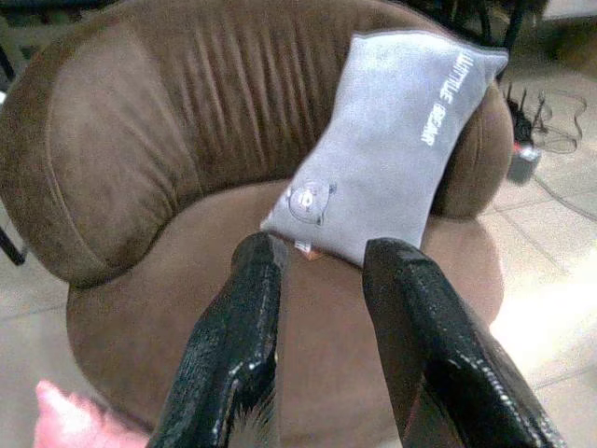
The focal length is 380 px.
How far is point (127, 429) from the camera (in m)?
0.491
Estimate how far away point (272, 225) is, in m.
0.656
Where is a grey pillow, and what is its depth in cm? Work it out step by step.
Location: (411, 88)
Edge pixels: (332, 252), (435, 34)
Apparent size = sqrt((435 - 332)**2 + (252 - 34)**2) = 241 px
Physical size ~ 40.2 cm
Depth = focal length * physical size / apparent size = 380 * 40.2 / 241 = 63.4 cm
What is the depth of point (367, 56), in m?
0.657
